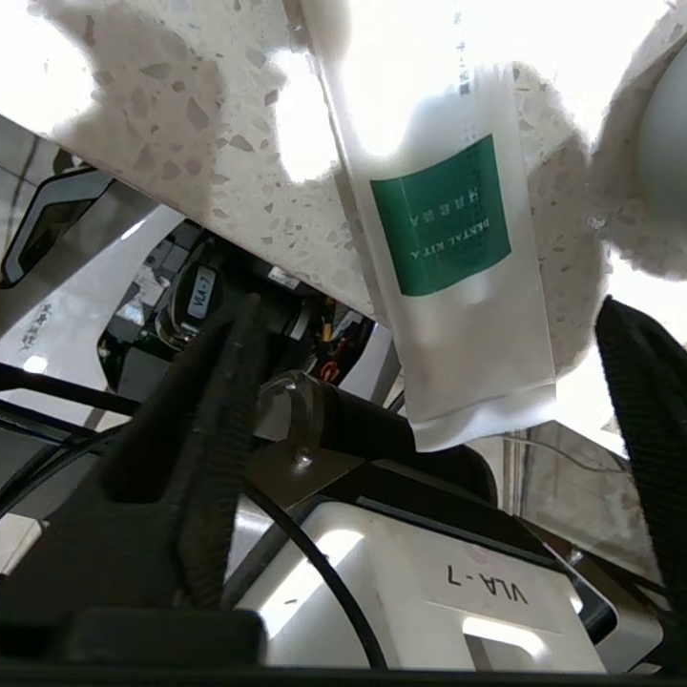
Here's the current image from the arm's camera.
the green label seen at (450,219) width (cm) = 2.6
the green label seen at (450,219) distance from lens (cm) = 12.8
